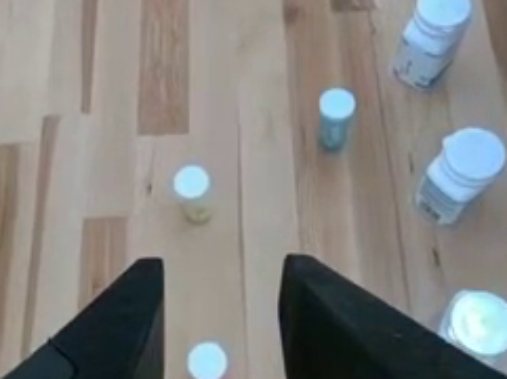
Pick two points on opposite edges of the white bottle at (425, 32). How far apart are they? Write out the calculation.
Real size ≈ 4.2 cm
Edge pixels: (407, 25), (457, 46)
Size in the image = √((457 − 407)² + (46 − 25)²) = 54 px
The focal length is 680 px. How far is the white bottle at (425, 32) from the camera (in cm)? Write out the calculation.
Distance from the camera = focal length × real size / size in the image = 680 × 4.2 / 54 = 52.9 cm
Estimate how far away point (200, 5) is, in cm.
65.6
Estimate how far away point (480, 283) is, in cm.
50.9
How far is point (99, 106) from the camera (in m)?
0.626
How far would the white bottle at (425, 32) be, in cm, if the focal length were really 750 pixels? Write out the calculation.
Distance from the camera = focal length × real size / size in the image = 750 × 4.2 / 54 = 58.3 cm
